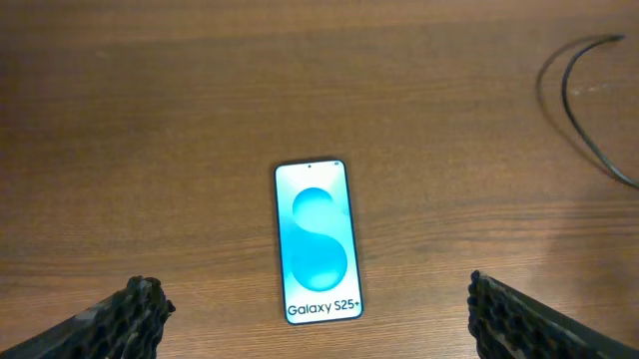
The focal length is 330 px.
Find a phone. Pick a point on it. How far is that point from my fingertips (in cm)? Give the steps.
Where the fingertips would meet: at (317, 295), depth ≈ 9.5 cm
Phone: at (318, 250), depth ≈ 32.4 cm
Ahead = object depth − fingertip depth = 32.4 − 9.5 = 22.9 cm
Right of the fingertips ≈ -0.1 cm
Down from the fingertips ≈ 3.7 cm
Straight-line distance = √(ahead² + right² + down²) = √(22.9² + (-0.1)² + 3.7²) = 23.2 cm
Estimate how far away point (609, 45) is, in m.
0.398
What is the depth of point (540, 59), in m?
0.391
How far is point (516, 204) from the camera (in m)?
0.347
